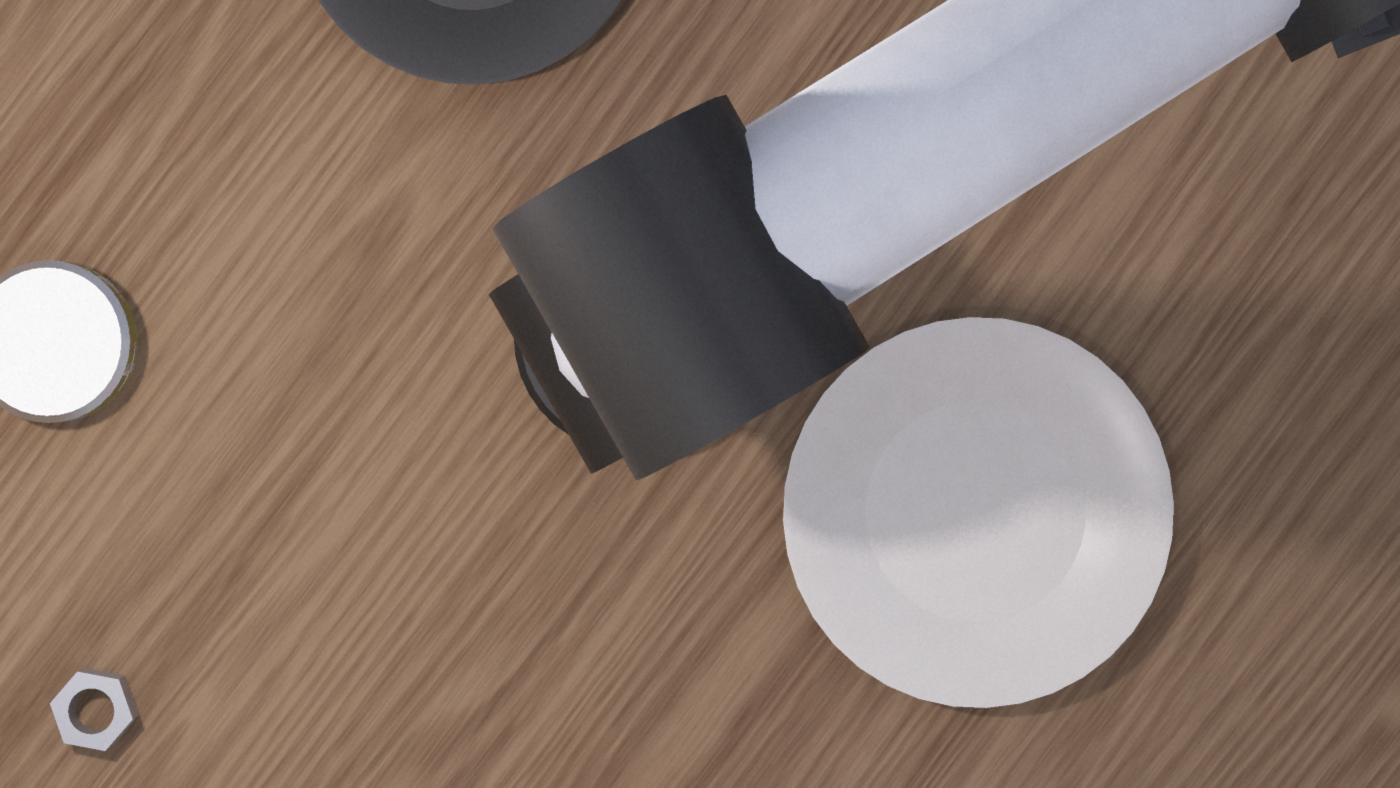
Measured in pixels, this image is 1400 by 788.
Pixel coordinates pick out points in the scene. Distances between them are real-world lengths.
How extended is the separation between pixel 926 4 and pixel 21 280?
49.9 cm

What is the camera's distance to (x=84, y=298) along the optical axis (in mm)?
1698

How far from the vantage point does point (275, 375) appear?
1734mm

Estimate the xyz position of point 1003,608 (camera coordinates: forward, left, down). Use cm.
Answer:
(173.5, -16.2, 11.4)

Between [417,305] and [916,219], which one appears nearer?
[916,219]

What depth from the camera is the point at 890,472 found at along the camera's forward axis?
5.686 feet

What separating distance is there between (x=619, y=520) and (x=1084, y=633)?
0.834ft

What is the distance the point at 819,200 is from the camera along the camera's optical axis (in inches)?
42.52

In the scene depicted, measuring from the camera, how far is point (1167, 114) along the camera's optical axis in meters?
1.735

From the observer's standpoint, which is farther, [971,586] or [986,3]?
[971,586]

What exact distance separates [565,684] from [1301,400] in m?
0.422

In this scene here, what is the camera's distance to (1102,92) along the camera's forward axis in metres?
1.103

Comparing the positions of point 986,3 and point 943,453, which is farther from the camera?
point 943,453

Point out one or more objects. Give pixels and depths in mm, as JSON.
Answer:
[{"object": "nut", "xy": [70, 718], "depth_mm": 1719}]

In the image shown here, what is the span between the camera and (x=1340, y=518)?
1739mm

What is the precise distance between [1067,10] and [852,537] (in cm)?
66.6

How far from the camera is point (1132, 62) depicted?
1.104 meters

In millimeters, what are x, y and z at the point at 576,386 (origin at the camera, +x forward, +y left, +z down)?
(1499, 57, -3)
